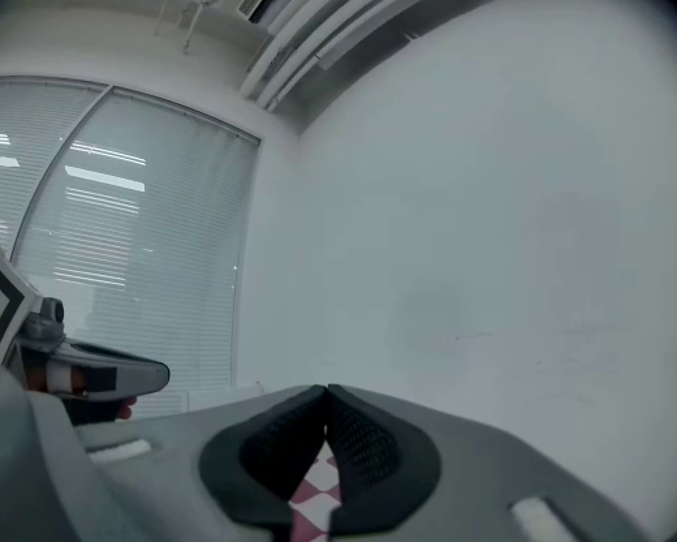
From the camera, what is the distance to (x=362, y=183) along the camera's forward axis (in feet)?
2.701

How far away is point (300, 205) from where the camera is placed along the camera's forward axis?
1.167m

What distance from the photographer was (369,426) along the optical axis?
66 mm

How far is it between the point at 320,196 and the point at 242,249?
498mm

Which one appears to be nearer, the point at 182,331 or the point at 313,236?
the point at 182,331

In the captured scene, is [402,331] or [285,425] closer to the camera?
[285,425]

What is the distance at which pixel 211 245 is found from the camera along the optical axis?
2.770 feet

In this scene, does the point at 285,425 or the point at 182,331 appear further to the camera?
the point at 182,331

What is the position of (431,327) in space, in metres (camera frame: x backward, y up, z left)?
(-0.502, -0.152, -0.259)

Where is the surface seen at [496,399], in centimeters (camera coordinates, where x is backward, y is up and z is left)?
(-33.8, -29.1, -38.1)

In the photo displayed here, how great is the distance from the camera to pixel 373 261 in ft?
2.289

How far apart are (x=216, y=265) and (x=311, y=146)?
1.012 metres

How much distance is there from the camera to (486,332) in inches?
15.86

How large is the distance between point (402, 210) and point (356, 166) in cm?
38.7

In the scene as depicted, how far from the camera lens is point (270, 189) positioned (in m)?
1.150

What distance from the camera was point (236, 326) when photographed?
2.690 ft

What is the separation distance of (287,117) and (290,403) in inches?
78.02

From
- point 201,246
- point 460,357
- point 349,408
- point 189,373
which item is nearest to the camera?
point 349,408

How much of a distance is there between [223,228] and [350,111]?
1001 mm

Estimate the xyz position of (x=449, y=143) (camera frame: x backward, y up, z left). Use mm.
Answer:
(-566, 433, -375)

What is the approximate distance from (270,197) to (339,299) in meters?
0.793

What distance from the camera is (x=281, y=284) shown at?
104.3 cm

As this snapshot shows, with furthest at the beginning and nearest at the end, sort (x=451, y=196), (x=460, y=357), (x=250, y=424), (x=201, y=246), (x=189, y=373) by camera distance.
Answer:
1. (x=201, y=246)
2. (x=189, y=373)
3. (x=451, y=196)
4. (x=460, y=357)
5. (x=250, y=424)
